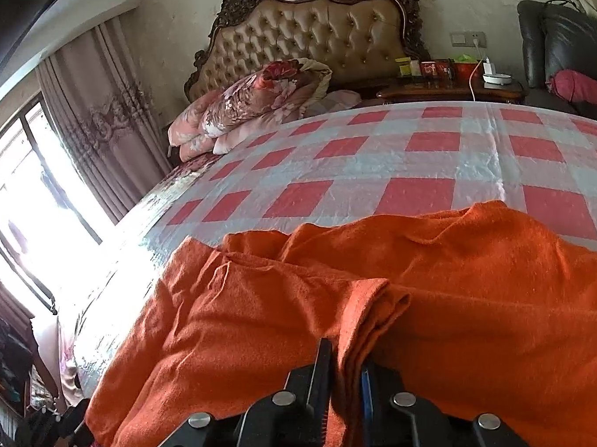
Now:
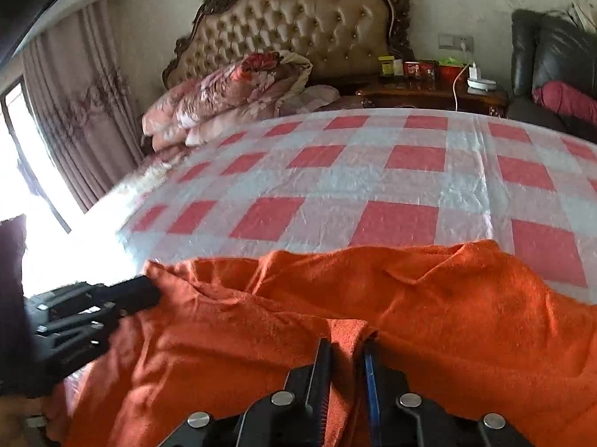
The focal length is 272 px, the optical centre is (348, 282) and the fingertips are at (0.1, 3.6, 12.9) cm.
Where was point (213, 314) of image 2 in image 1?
[245, 281]
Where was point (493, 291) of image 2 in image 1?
[505, 243]
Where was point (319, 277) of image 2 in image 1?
[342, 244]
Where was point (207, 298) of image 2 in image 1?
[239, 266]
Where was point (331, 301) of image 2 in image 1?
[354, 264]
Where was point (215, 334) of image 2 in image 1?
[246, 300]
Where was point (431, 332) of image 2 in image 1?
[449, 283]
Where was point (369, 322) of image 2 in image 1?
[390, 279]
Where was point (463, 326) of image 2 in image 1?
[479, 276]
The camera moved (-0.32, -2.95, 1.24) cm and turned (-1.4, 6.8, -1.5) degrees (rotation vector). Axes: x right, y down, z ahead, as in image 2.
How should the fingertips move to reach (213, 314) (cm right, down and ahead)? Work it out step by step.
Same point in image 1: (245, 281)
Lens distortion: too large to triangulate
Depth ≈ 14.4 cm
Right of the camera ≈ -7.8 cm
Down from the camera ≈ 1.9 cm
From the fingertips = (right, down, depth) - fingertips = (-7.8, 1.9, 14.4) - (0.1, 3.6, 12.9) = (-7.9, -1.7, 1.5) cm
Between the fingers? no
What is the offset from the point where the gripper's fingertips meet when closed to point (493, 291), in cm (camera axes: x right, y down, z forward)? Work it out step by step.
Same point in image 1: (505, 243)
Lens distortion: too large to triangulate
Depth ≈ 12.4 cm
Right of the camera ≈ 7.4 cm
Down from the camera ≈ 0.5 cm
From the fingertips = (right, down, depth) - fingertips = (7.4, 0.5, 12.4) - (0.1, 3.6, 12.9) = (7.3, -3.1, -0.5) cm
Between the fingers? no
